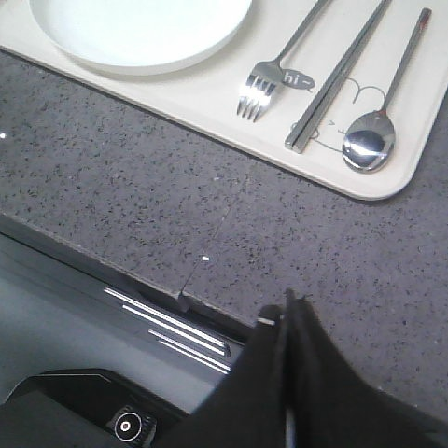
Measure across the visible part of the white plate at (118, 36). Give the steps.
Actual size ≈ 14.4 cm
Edges: (49, 37), (231, 37)
Size in the image = 231 - 49 = 182 px
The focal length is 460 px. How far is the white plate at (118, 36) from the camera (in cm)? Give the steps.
Depth = focal length × actual size / size in the image = 460 × 14.4 / 182 = 36.4 cm
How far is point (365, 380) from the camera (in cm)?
27.5
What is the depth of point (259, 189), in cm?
33.0
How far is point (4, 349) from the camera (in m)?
1.030
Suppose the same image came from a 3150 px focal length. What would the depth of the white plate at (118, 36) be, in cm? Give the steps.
Depth = focal length × actual size / size in the image = 3150 × 14.4 / 182 = 249.2 cm
